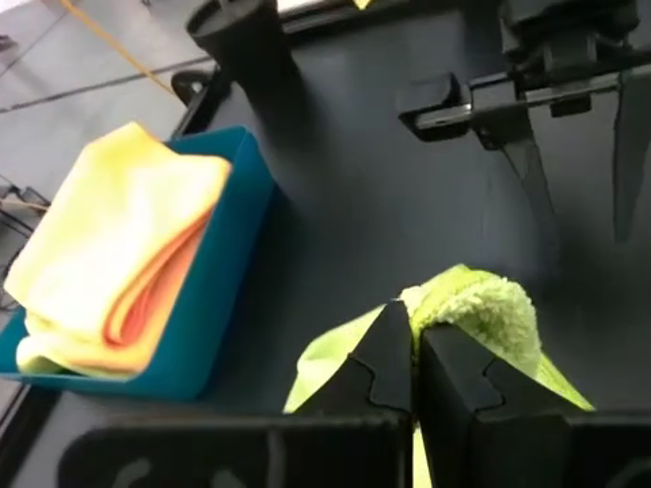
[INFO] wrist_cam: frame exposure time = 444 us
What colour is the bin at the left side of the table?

Teal blue

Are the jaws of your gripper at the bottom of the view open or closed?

Closed, gripping something

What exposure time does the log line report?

444 us

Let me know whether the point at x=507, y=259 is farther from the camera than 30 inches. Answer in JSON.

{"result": false}

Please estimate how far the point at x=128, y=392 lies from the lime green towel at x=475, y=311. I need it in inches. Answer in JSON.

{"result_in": 12.3}

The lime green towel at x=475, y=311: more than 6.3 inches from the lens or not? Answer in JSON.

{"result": false}

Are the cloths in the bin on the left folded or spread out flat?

Folded

